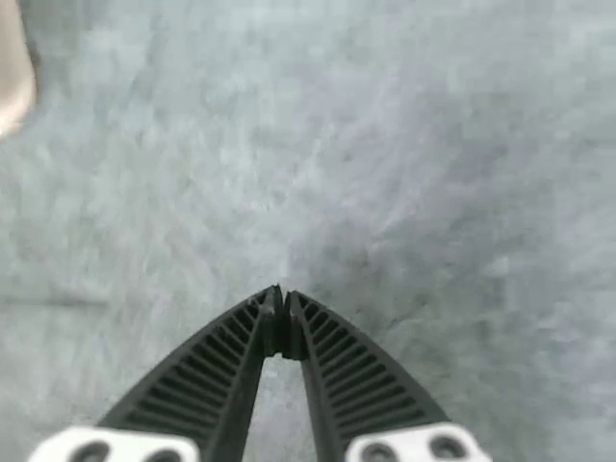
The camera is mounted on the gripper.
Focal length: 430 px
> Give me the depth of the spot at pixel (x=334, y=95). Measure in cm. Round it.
18 centimetres
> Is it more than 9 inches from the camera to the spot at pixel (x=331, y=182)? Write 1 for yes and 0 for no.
0
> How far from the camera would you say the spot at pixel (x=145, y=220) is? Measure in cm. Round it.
17 centimetres
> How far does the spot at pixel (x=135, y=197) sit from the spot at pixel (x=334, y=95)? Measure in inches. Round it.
4 inches
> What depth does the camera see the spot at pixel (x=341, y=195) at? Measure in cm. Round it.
17 centimetres
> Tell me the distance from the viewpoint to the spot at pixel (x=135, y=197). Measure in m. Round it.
0.17 metres
